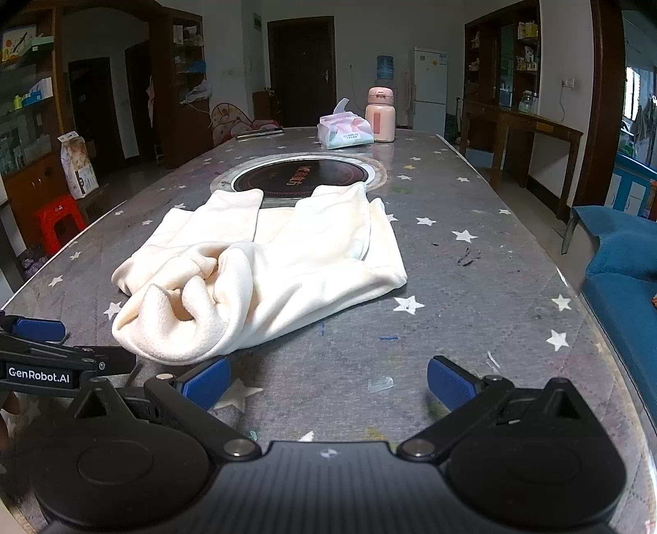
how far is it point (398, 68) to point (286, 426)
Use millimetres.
4939 millimetres

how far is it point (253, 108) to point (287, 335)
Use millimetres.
4446 millimetres

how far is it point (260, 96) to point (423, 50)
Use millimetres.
2436 millimetres

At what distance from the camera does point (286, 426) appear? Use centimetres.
15.6 centimetres

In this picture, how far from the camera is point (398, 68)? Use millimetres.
3659 millimetres

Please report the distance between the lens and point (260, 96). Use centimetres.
371.7 centimetres

